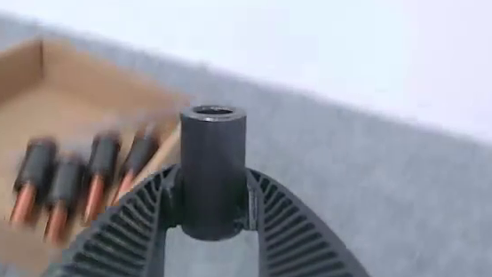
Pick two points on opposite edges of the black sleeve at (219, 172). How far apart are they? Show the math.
Physical span ≈ 1.9 cm
Edges: (181, 172), (246, 172)
Apparent span = 246 − 181 = 65 px
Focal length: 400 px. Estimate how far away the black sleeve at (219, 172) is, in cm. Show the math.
Depth = focal length × physical span / apparent span = 400 × 1.9 / 65 = 11.7 cm
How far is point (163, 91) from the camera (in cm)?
31.6
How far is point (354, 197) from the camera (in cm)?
32.9
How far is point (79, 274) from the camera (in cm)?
7.9
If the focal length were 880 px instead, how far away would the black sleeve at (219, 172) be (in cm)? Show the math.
Depth = focal length × physical span / apparent span = 880 × 1.9 / 65 = 25.7 cm
